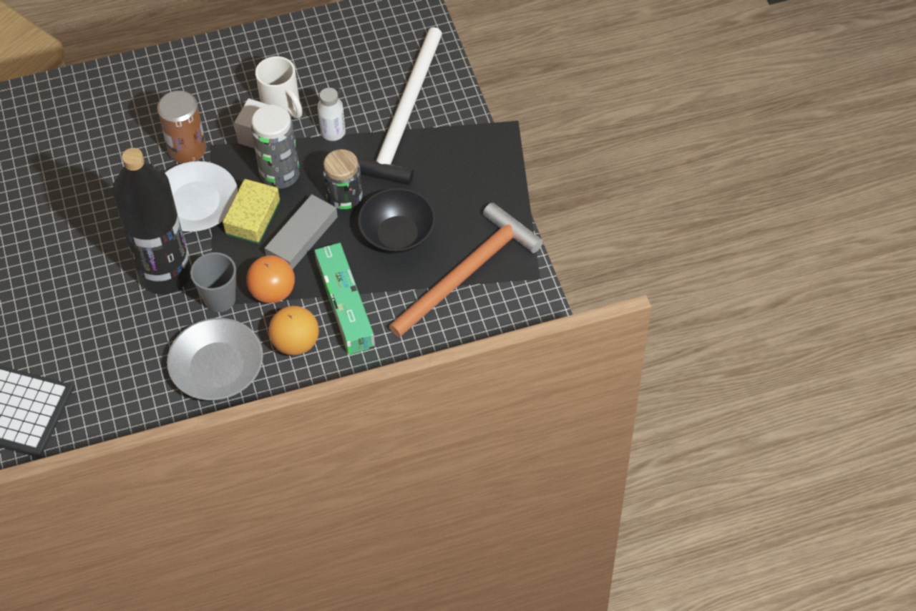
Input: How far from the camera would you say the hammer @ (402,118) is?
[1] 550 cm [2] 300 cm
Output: 2
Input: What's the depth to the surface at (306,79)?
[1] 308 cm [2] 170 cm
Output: 1
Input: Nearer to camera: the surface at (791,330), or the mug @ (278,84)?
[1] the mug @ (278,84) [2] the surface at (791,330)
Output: 1
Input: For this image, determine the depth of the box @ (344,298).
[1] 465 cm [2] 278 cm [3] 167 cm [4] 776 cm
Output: 2
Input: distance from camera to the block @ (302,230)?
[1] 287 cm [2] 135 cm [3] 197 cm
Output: 1
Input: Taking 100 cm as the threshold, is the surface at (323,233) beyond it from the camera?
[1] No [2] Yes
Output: 2
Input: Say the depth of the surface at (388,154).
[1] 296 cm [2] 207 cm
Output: 1
